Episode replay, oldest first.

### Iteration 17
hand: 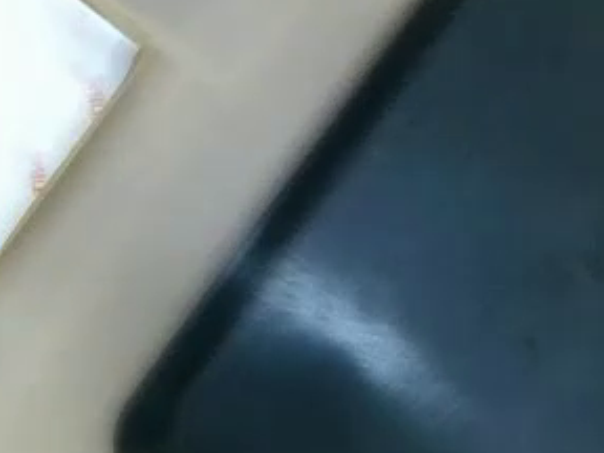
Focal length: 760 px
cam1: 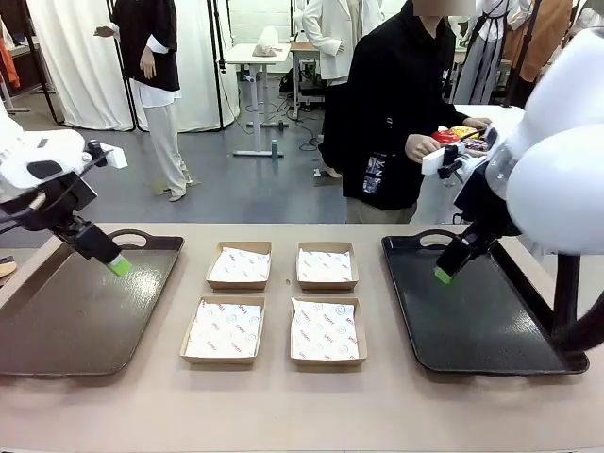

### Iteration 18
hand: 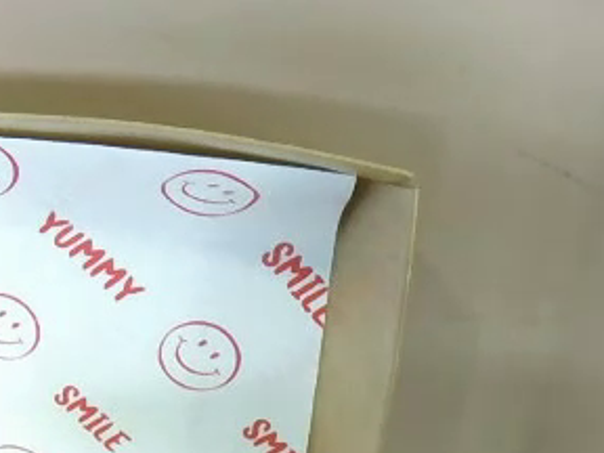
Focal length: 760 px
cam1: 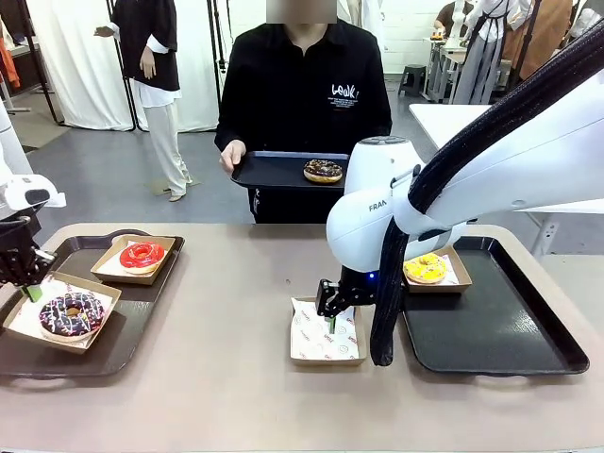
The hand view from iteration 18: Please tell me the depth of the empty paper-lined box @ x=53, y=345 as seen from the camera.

roughly 16.2 cm

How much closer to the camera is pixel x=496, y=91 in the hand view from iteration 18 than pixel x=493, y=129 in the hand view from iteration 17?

20.3 cm

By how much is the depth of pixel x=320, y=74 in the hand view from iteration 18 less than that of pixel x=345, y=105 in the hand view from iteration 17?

17.8 cm

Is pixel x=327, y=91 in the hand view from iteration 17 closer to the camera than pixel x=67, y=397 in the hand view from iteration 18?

no

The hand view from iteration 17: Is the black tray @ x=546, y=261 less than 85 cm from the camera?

yes

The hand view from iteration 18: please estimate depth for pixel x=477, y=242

roughly 15.3 cm

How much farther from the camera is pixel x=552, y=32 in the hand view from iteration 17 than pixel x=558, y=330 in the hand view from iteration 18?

19.3 cm

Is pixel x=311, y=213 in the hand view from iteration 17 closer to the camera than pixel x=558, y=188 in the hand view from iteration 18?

no

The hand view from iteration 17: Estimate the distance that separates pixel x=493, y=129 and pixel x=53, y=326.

roughly 22.1 cm

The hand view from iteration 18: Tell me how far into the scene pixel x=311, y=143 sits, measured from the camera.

roughly 14.7 cm

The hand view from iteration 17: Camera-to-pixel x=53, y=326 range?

roughly 33.1 cm

